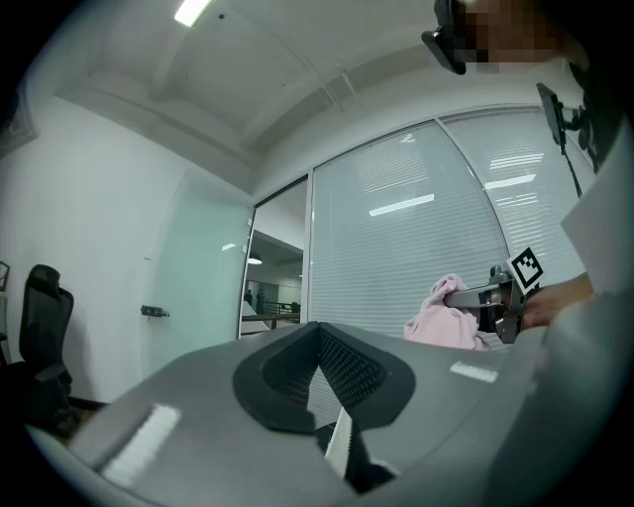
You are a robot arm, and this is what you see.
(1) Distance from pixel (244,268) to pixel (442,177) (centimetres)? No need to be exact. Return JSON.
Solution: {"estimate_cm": 191}
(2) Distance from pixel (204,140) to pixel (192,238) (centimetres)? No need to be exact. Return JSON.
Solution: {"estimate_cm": 136}
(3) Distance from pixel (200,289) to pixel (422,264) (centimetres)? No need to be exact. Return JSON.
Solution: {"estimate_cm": 172}
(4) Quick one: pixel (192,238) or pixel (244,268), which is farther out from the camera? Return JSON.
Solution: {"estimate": "pixel (244,268)"}
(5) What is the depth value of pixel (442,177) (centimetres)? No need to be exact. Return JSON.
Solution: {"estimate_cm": 65}
